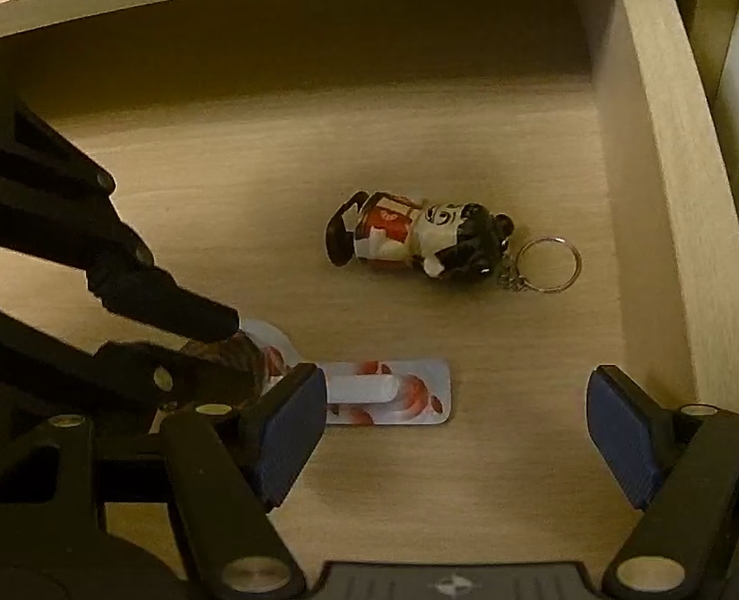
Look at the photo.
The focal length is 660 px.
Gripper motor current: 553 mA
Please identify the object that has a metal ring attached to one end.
It is a keychain with a small character figurine.

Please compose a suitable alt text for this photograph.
Black robotic grippers reach towards items lying inside a light wood-coloured compartment.

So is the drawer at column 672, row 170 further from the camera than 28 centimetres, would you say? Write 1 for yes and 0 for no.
0

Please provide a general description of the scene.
A figurine keychain with a metal ring lies on a light wood-coloured surface enclosed by raised sides, resembling an open drawer. Near it is a pale object with a red pattern, partly hidden by a black mechanical arm or gripper on the left. Two dark gripper fingers with blue pads are visible in the foreground.

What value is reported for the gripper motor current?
The reported gripper motor current is 553 mA.

